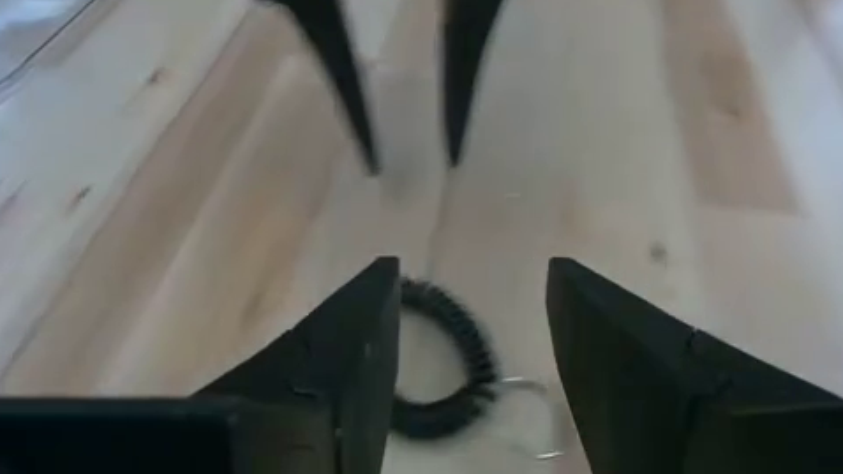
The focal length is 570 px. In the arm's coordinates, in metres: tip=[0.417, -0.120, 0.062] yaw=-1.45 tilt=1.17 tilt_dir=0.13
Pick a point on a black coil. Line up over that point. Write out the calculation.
Black coil: at (424, 420)
Spot straight below the gripper: (471, 446)
Error right in the picture ≈ -0.013 m
Error up in the picture ≈ 0.007 m
Picture right, in the arm's axes = (cos(yaw), sin(yaw)) = (cos(-1.45), sin(-1.45)) = (0.121, -0.993)
Picture up, in the arm's axes = (-sin(yaw), cos(yaw)) = (0.993, 0.121)
Move = error right × picture right + error up × picture up = -0.013 × (0.121, -0.993) + 0.007 × (0.993, 0.121) = (0.005, 0.014) m
Goal = tip + move = (0.417, -0.120) + (0.005, 0.014) = (0.422, -0.106) m
Distance to move = √(0.005² + 0.014²) = 0.015 m
Lined up before moving (within 0.02 m)? 0.015 < 0.02, so yes
